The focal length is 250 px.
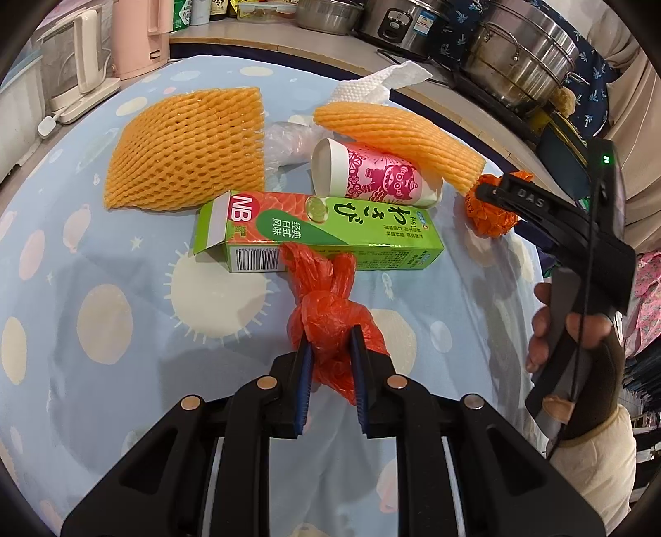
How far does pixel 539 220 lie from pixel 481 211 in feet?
0.308

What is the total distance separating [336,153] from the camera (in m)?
0.154

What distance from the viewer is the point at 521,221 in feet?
0.748

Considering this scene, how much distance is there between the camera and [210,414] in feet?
0.213

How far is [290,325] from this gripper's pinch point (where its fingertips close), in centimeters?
2.2

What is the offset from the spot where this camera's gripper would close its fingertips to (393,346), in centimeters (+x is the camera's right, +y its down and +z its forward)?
(4.0, 1.6, 2.5)

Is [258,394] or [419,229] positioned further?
[419,229]

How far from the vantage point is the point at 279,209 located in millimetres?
146

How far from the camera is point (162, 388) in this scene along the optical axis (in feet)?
0.345

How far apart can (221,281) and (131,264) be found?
0.066 metres

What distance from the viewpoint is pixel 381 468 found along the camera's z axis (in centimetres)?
11.6

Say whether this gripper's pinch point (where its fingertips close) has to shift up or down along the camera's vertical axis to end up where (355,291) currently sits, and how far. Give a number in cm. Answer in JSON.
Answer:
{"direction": "up", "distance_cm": 2.0}

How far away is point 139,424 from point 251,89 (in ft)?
0.652

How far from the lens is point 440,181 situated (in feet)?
0.553

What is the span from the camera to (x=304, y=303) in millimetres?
120

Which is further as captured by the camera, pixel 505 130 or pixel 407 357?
pixel 505 130

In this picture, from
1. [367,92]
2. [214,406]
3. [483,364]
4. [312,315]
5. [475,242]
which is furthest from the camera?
[475,242]

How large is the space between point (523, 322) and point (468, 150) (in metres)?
0.184

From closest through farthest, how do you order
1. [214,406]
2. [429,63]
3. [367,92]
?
[214,406] → [367,92] → [429,63]

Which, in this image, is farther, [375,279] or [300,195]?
[375,279]

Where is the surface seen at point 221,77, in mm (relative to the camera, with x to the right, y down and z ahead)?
(-158, -275, 264)

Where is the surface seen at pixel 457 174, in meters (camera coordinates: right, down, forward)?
(0.080, -0.059, 0.139)

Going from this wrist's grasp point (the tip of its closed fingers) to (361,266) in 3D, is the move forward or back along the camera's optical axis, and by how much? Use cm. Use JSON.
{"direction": "forward", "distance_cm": 4.0}

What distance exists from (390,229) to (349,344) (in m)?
0.087

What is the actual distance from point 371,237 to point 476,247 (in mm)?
142

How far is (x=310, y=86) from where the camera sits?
0.971ft

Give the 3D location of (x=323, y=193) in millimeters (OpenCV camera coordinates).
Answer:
(-6, -52, 174)
